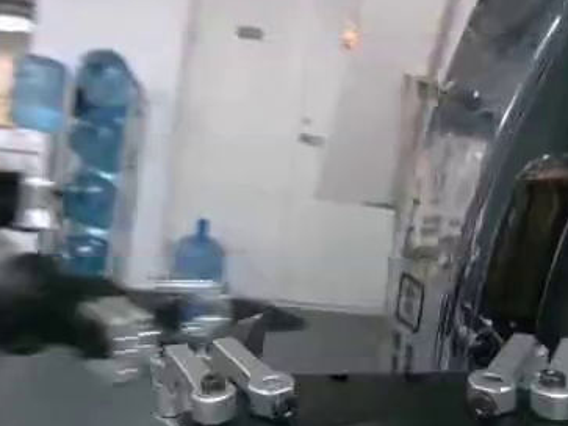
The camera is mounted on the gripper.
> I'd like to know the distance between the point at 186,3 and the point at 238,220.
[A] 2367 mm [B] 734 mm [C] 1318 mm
C
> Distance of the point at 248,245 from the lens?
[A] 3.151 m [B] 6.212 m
A
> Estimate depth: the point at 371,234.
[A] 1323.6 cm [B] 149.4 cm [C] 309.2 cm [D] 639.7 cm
C
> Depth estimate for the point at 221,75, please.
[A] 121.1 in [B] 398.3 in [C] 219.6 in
A
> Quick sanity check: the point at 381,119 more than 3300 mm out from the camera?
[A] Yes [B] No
B
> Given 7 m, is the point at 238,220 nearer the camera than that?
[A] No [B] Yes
B
